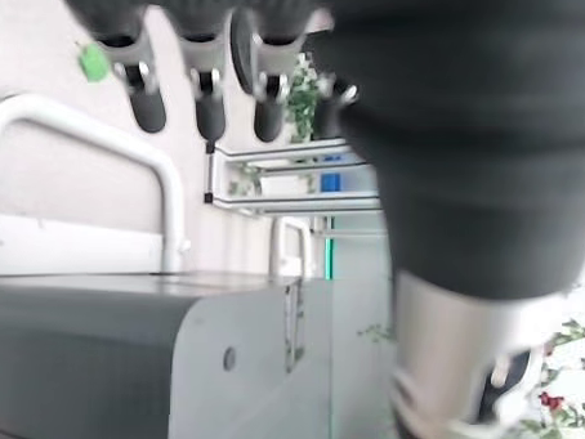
Between point <67, 59> and point <304, 27>, the one lying at greater depth is point <67, 59>.
Of point <44, 41> and point <579, 195>, the more distant from the viewpoint is point <44, 41>.
In this photo, of point <93, 179> and point <133, 170>, the one closer to the camera is point <93, 179>.
Relative to the camera, point <65, 44> sits at a depth of 59.8 centimeters.
Going straight from point <304, 27> to point <133, 170> covers 72.3 centimeters.
